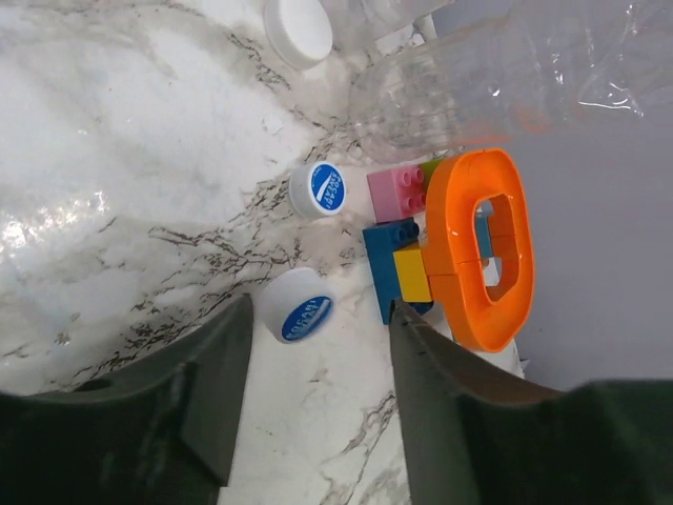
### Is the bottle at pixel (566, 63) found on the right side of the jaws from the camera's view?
yes

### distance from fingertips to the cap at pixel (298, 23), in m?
0.157 m

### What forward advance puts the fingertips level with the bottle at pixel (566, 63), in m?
0.106 m

